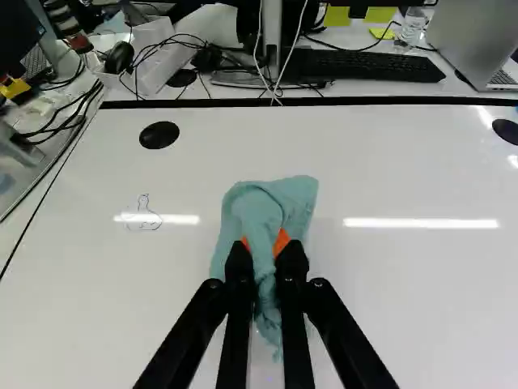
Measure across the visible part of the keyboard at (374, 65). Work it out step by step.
Physical size ≈ 40.9 cm
Endpoints: (287, 65), (434, 65)
Apparent size = 434 - 287 = 147 px
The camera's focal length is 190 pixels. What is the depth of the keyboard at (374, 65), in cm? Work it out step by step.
Distance from the camera = focal length * physical size / apparent size = 190 * 40.9 / 147 = 52.9 cm
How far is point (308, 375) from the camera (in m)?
0.078
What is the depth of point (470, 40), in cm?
48.5
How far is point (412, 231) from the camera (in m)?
0.322
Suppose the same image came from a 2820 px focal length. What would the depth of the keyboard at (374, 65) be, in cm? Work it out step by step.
Distance from the camera = focal length * physical size / apparent size = 2820 * 40.9 / 147 = 784.6 cm
